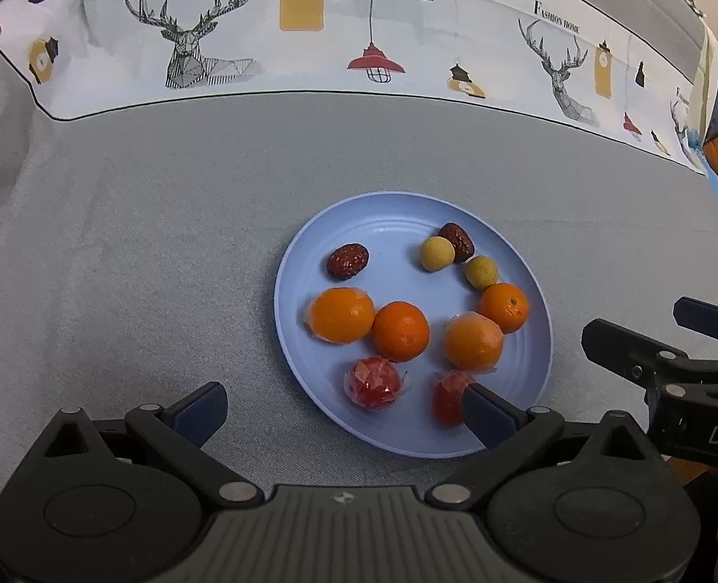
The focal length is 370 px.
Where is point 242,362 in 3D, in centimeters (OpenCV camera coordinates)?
(-7.3, 4.4, 21.7)

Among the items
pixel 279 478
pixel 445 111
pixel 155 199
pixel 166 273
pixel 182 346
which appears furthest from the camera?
pixel 445 111

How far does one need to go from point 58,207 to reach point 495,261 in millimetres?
393

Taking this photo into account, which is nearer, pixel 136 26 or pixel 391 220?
pixel 391 220

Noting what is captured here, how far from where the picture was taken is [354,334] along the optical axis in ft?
0.72

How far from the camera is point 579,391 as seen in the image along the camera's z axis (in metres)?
0.26

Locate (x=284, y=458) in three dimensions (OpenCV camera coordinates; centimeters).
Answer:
(-4.3, 9.7, 19.2)

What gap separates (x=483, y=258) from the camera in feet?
0.89

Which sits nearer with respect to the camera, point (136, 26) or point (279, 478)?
point (279, 478)

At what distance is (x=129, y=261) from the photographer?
0.23m

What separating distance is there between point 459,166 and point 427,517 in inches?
14.36

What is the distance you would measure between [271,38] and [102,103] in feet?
0.77

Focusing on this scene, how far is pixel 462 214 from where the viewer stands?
0.947 feet

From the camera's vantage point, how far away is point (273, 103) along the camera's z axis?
361 mm

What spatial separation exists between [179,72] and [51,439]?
0.46 meters

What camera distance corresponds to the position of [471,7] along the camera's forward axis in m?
0.43

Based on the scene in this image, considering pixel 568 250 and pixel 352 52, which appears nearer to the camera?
pixel 568 250

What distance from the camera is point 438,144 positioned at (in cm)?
37.5

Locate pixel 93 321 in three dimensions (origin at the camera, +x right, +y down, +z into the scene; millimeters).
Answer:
(-185, 20, 203)

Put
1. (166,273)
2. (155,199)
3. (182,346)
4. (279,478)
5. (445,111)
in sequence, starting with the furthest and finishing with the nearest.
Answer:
1. (445,111)
2. (155,199)
3. (166,273)
4. (182,346)
5. (279,478)

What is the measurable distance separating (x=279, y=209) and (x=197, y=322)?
116 millimetres

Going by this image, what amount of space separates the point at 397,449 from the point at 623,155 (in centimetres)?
66.4

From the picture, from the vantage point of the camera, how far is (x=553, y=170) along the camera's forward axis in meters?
0.41
